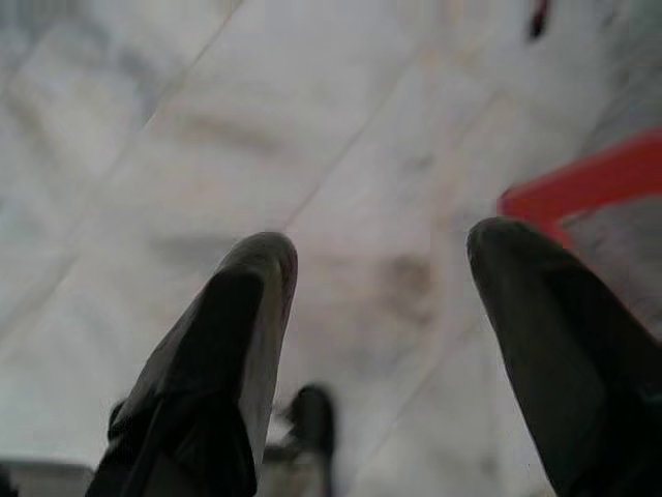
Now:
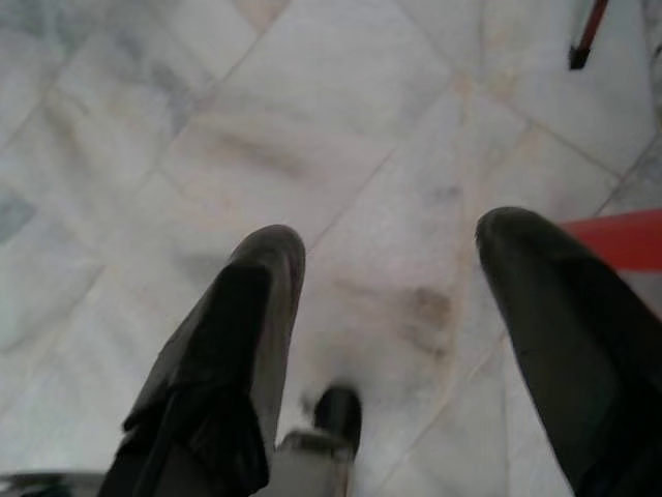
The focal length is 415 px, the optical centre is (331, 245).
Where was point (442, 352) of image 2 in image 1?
[425, 319]
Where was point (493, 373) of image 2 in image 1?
[475, 335]
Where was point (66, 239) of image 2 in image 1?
[36, 230]
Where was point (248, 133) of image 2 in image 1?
[220, 114]
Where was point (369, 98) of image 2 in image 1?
[339, 74]
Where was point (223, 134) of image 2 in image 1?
[195, 116]
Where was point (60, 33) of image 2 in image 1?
[20, 23]
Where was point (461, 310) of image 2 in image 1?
[440, 276]
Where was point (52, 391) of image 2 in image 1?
[27, 387]
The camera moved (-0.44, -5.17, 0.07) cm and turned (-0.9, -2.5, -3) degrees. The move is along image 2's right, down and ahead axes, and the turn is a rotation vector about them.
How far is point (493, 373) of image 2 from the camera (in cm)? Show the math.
Match in image 1: (475, 335)
Lens distortion: small
Without the rotation = (475, 335) rotated by (0.9, 2.5, 3) degrees = (490, 338)
Disparity in y = 338 - 373 = -35 px
Pixels from centre = 338 - 245 = 93 px
Depth = (focal length * move down - pixels from centre * move ahead) / disparity = (415 * (-5.17) - 93 * 0.07) / (-35) = (-2145.55 - 6.51) / (-35) = -2152.06 / (-35) = 61.5 cm
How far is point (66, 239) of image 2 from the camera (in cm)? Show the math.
Match in image 1: (36, 230)
Lens distortion: small
Without the rotation = (36, 230) rotated by (0.9, 2.5, 3) degrees = (63, 209)
Disparity in y = 209 - 239 = -30 px
Pixels from centre = 209 - 245 = -36 px
Depth = (focal length * move down - pixels from centre * move ahead) / disparity = (415 * (-5.17) - (-36) * 0.07) / (-30) = (-2145.55 - (-2.52)) / (-30) = -2143.03 / (-30) = 71.4 cm
